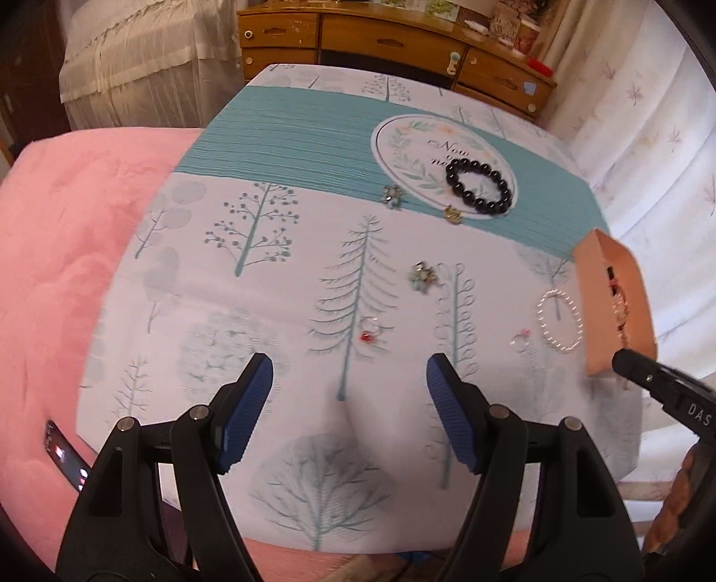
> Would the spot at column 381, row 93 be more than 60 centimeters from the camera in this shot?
no
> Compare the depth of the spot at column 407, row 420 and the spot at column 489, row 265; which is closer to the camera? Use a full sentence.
Of the spot at column 407, row 420 and the spot at column 489, row 265, the one in front from the camera's view is the spot at column 407, row 420.
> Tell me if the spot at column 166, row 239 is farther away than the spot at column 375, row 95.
no
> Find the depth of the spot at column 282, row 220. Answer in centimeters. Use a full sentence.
The depth at the spot at column 282, row 220 is 24.0 centimeters.
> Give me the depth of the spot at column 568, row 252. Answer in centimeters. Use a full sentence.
The spot at column 568, row 252 has a depth from the camera of 27.0 centimeters.
